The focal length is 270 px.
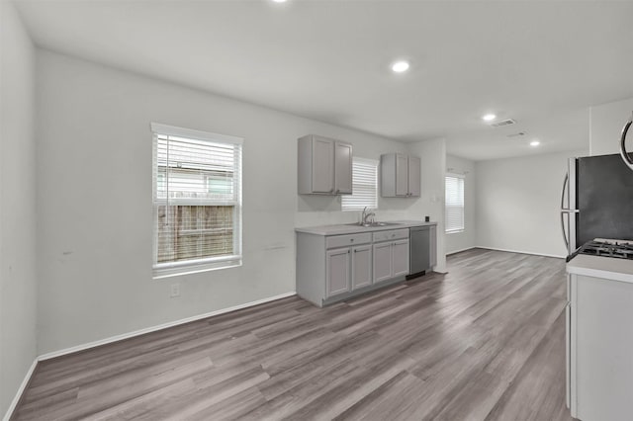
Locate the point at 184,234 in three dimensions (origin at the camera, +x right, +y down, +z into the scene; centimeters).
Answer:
(-147, 27, 297)

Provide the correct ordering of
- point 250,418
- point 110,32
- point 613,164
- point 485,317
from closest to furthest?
point 250,418 < point 110,32 < point 613,164 < point 485,317

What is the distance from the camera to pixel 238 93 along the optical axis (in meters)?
3.10

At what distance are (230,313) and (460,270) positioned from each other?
4402 mm

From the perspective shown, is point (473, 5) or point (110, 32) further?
point (110, 32)

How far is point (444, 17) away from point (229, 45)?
5.37 ft

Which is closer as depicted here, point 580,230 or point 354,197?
point 580,230

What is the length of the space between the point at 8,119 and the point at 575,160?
4588 millimetres

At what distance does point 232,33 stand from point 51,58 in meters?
1.63

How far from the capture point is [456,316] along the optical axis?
122 inches

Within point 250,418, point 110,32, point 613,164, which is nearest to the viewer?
point 250,418

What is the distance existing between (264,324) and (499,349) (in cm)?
226

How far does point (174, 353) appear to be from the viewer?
2346 mm

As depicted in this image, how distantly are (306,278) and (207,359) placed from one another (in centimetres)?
164

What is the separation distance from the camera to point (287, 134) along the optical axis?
3.75 metres

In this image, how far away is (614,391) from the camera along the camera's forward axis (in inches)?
55.3

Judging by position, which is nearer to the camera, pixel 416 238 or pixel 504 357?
pixel 504 357

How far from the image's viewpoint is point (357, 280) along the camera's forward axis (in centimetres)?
371

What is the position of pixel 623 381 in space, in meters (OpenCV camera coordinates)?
(1.58, 0.88, 1.38)

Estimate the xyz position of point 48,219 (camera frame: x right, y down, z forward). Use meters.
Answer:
(-2.26, 0.08, 2.25)

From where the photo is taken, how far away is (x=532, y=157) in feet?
22.3

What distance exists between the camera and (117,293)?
8.34ft

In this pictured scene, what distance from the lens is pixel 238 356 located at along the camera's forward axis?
2.29 m
